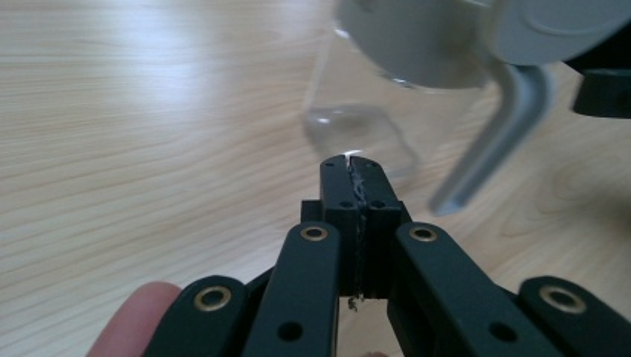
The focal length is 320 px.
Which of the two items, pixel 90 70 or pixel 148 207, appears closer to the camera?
pixel 148 207

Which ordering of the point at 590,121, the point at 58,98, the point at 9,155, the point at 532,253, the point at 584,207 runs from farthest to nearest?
the point at 590,121
the point at 584,207
the point at 532,253
the point at 58,98
the point at 9,155

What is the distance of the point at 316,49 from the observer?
0.879 feet

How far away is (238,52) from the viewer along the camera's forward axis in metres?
0.233

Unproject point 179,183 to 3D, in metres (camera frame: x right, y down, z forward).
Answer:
(-0.064, 0.002, 0.152)

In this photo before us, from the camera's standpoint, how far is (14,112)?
0.152m

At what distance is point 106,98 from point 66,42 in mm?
56

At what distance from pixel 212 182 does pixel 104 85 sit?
8.8cm

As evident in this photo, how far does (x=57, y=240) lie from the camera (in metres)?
0.122

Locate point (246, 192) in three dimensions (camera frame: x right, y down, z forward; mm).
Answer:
(-34, 7, 159)

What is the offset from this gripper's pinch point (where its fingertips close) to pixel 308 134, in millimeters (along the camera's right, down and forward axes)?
(-14, -29, 86)

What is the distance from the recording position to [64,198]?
13.2 cm

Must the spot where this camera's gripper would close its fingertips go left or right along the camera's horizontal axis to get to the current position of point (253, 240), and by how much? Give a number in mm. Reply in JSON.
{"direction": "left", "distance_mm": 37}

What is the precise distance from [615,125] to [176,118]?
43.2cm

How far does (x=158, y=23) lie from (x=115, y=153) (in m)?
0.128

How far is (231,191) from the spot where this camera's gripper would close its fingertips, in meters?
0.068

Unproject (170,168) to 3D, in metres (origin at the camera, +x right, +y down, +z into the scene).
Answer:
(-0.070, -0.005, 0.155)

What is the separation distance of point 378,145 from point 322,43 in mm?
120

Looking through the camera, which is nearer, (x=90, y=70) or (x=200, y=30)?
(x=90, y=70)

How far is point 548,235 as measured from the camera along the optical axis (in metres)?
0.200

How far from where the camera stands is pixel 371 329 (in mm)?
132

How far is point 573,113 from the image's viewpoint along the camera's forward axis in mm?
332

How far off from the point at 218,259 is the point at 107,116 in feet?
0.323

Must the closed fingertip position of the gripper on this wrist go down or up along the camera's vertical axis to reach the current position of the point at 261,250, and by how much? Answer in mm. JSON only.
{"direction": "down", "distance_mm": 30}

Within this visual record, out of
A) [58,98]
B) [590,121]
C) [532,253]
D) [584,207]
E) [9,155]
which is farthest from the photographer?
[590,121]

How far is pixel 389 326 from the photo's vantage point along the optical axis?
135mm

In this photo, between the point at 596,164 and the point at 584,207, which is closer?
the point at 584,207
